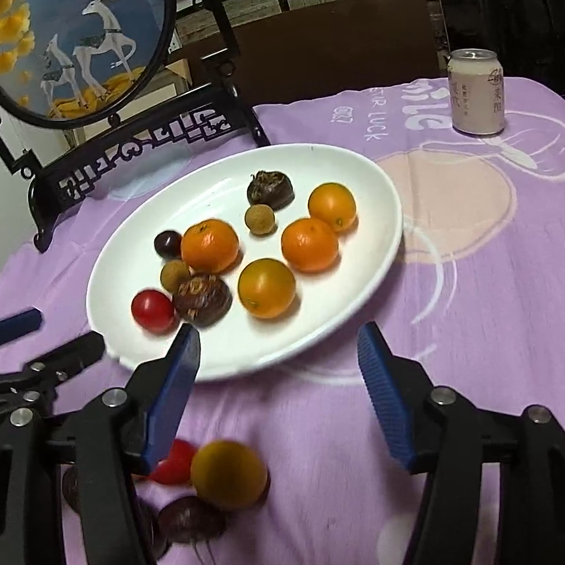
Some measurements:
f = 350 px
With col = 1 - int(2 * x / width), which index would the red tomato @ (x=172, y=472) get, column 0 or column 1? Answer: Column 1
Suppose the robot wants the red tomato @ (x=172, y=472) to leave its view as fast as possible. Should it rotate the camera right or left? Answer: Right
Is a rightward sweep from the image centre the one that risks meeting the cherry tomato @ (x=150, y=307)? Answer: No
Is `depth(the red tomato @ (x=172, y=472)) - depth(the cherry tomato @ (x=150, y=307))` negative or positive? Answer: Negative
